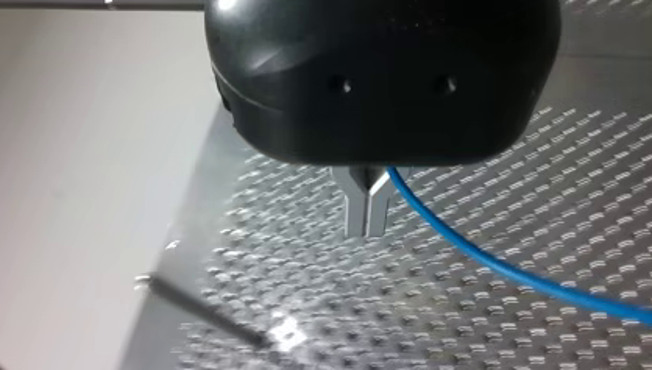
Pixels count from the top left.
Query: Of the spot at (x=197, y=309) and the spot at (x=2, y=208), which one is farther from the camera?
Result: The spot at (x=2, y=208) lies farther out.
Query: What's the depth of the spot at (x=256, y=170) in this frame?
Result: 46.2 cm from the camera.
Query: is the spot at (x=31, y=52) nearer to camera compared to the spot at (x=613, y=69)
Result: No.
Query: How far does the spot at (x=498, y=211) lie from the point of view of this shot?
Result: Looks like 39.0 cm.
Query: Guess how far the spot at (x=251, y=191) is from the lens.
Result: Close to 45.2 cm.
